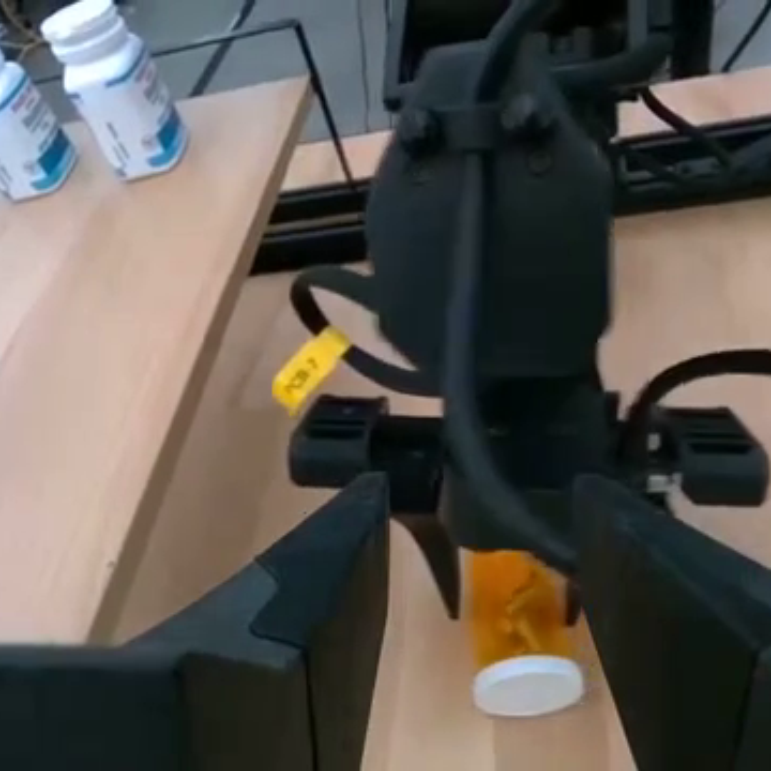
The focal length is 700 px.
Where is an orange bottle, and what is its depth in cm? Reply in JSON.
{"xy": [530, 682], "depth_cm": 27.5}
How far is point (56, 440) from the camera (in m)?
0.27
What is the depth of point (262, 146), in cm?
38.7
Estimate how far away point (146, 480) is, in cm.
24.6
